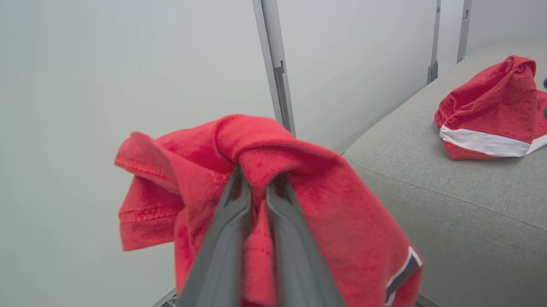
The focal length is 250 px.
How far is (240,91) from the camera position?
2.074 feet

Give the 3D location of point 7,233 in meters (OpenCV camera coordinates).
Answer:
(-0.446, 0.135, 0.385)

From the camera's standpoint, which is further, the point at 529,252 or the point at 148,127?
the point at 148,127

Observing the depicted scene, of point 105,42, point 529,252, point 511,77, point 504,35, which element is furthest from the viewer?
point 504,35

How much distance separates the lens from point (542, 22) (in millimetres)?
1070

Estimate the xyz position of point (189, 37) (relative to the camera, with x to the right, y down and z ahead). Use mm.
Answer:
(-173, -243, 510)

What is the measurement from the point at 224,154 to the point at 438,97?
694 mm

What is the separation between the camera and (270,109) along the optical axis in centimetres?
71.4

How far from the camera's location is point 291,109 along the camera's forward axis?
0.78m

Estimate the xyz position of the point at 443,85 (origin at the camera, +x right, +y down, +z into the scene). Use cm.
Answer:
(47.5, -18.9, 70.5)

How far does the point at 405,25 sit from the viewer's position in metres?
1.13

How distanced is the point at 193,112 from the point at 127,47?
178 mm

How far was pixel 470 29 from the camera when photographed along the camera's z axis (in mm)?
1306

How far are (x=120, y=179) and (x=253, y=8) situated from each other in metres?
0.49

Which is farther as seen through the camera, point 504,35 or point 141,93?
point 504,35

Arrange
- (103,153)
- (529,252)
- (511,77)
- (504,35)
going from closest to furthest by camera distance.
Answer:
(529,252) < (511,77) < (103,153) < (504,35)

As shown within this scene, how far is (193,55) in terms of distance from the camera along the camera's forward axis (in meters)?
0.53

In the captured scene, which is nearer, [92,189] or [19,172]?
[19,172]

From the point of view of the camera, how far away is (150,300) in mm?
610

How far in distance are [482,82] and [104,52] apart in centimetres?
63.6

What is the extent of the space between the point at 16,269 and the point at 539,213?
81.0 centimetres

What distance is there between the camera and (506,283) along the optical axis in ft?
1.12

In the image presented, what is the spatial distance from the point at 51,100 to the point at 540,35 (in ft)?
5.86
